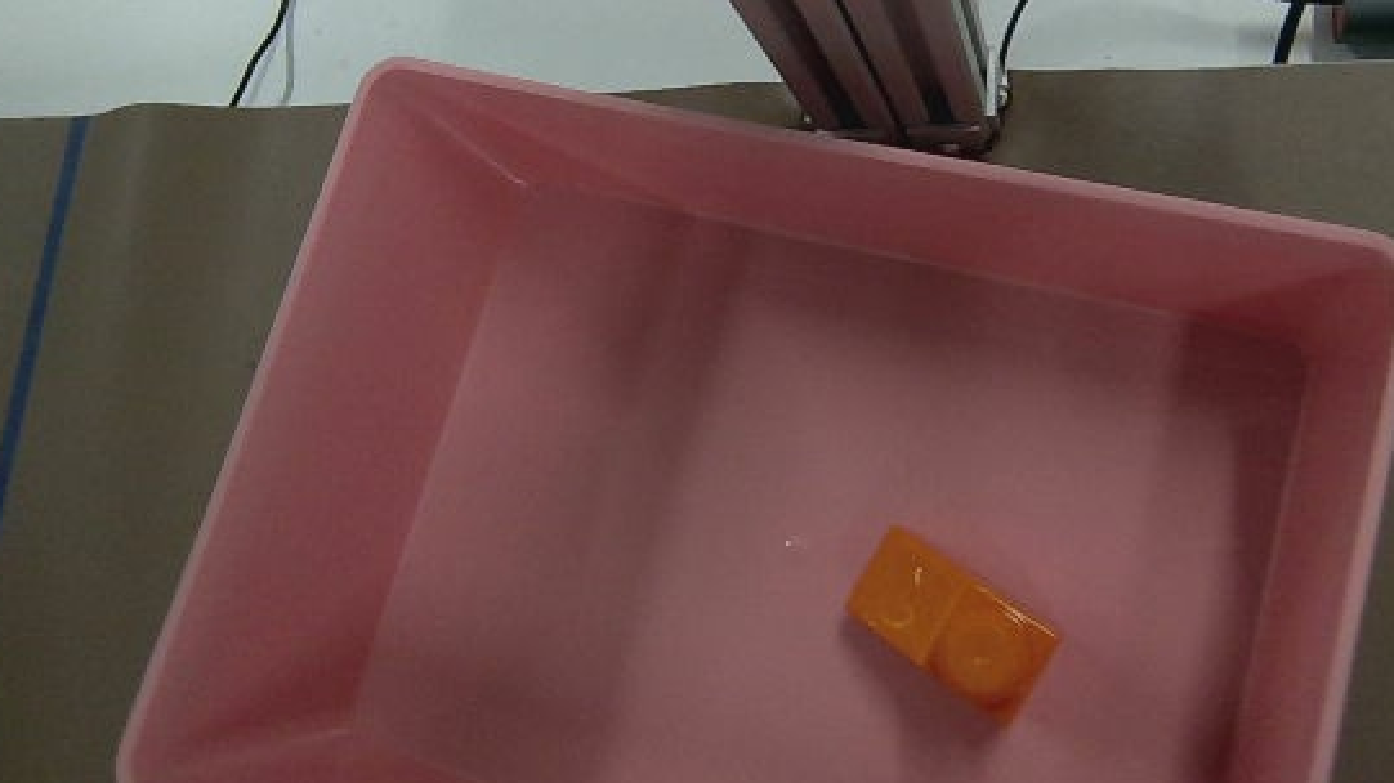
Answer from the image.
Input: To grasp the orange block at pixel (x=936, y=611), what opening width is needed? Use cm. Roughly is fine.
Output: 3 centimeters
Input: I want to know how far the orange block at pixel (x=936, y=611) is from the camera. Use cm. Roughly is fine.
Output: 37 centimeters
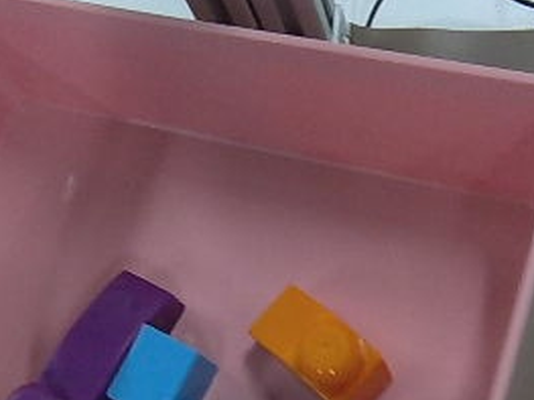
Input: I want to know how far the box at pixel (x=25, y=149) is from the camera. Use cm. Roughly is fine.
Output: 52 centimeters
